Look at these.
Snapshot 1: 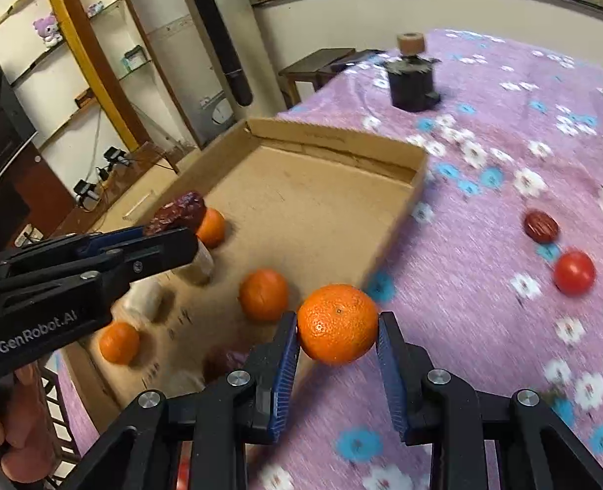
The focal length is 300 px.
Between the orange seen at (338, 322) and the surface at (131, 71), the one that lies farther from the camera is the surface at (131, 71).
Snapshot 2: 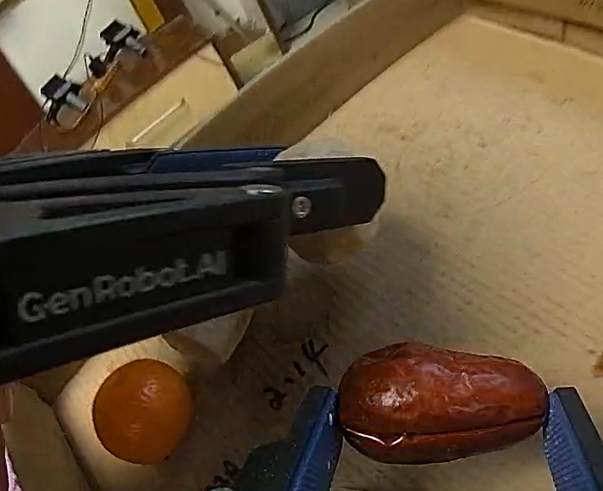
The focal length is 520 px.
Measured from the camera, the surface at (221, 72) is 162 centimeters away.
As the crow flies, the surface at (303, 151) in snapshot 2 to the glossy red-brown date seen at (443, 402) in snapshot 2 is 9 centimeters.
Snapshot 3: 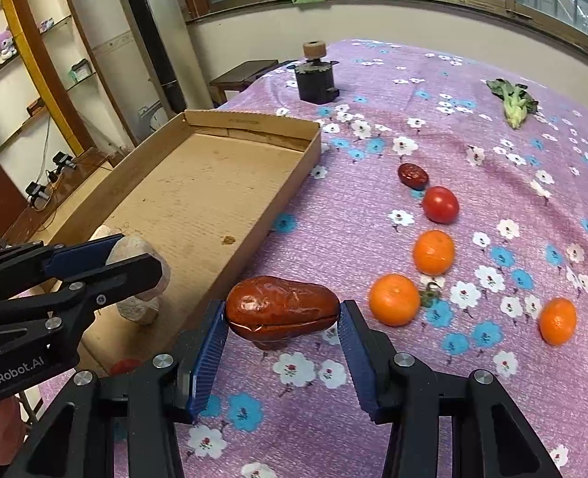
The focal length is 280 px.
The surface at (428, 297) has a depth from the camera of 18 centimeters.
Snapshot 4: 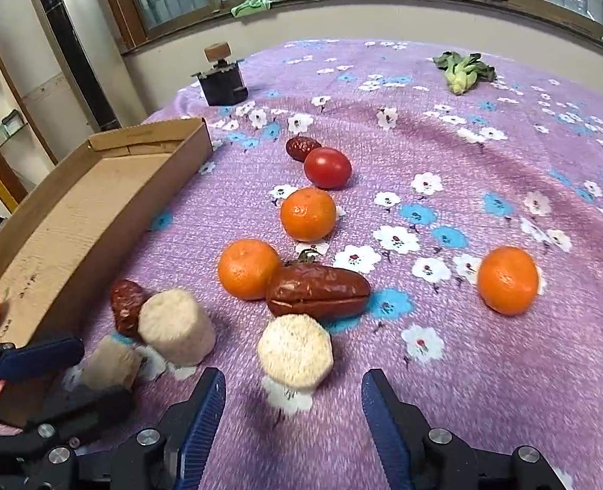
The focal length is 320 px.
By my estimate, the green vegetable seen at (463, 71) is 34 centimeters from the camera.
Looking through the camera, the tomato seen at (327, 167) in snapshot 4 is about 21 centimeters away.
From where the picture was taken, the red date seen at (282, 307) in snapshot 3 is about 11 centimeters away.
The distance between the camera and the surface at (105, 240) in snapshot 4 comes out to 19 centimeters.
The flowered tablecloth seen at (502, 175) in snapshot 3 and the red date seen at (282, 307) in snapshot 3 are 26 centimeters apart.
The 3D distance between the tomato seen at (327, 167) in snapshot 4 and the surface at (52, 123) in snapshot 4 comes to 213 centimeters.
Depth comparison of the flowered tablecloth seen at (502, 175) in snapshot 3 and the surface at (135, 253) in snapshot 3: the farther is the flowered tablecloth seen at (502, 175) in snapshot 3.
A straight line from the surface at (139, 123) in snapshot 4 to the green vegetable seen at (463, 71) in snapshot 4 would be 193 centimeters long.
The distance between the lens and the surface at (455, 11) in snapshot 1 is 86 centimeters.
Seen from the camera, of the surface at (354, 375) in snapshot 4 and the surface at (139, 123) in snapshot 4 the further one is the surface at (139, 123) in snapshot 4.
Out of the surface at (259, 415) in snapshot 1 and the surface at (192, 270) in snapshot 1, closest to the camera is the surface at (259, 415) in snapshot 1.
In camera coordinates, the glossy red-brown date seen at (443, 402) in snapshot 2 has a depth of 10 centimeters.
